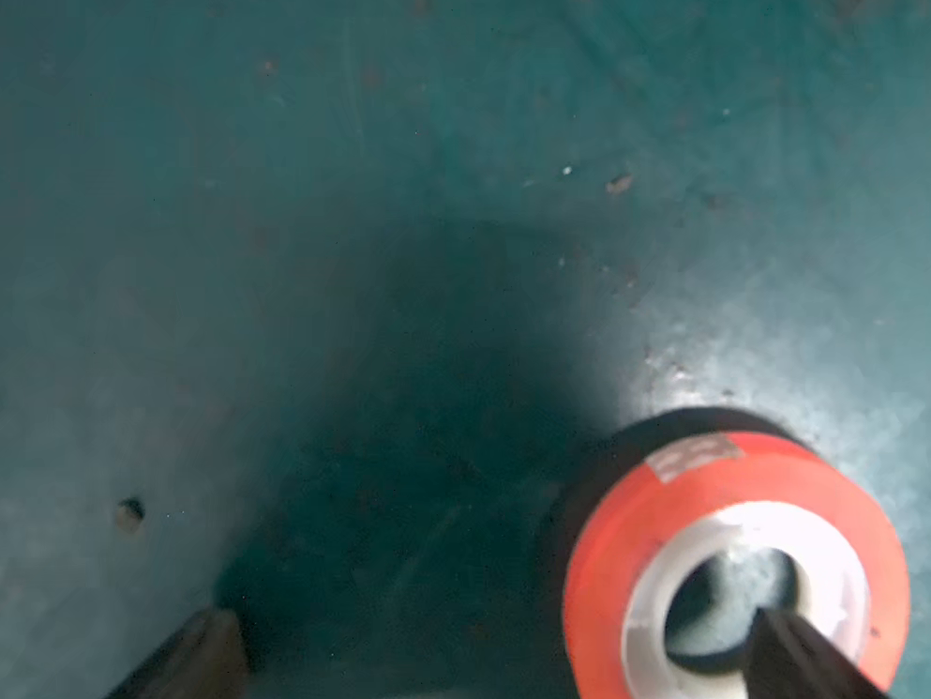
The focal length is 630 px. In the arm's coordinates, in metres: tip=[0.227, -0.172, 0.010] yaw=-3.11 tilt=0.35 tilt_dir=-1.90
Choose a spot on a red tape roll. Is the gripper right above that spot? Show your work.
Red tape roll: pixel (598, 597)
Spot straight below the gripper: (496, 642)
Error right in the image ≈ 0.014 m
Error up in the image ≈ 0.011 m
Image right, in the arm's axes = (cos(yaw), sin(yaw)) = (cos(-3.11), sin(-3.11)) = (-1.000, -0.032)
Image up, in the arm's axes = (-sin(yaw), cos(yaw)) = (0.032, -1.000)
Move = error right · image right + error up · image up = 0.014 · (-1.000, -0.032) + 0.011 · (0.032, -1.000) = (-0.014, -0.011) m
Goal = tip + move = (0.227, -0.172) + (-0.014, -0.011) = (0.213, -0.183) m
Distance to move = √((-0.014)² + (-0.011)²) = 0.018 m
Lined up (within 0.02 m)? 0.018 < 0.02, so yes
